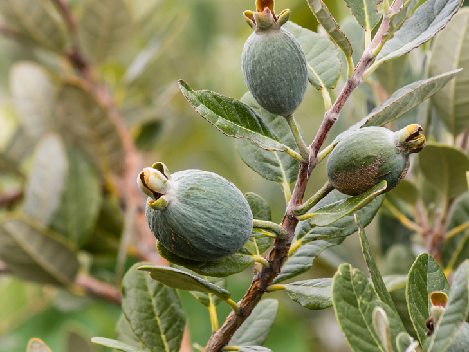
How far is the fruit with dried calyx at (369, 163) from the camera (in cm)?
83.7
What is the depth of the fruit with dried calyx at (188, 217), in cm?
83.6
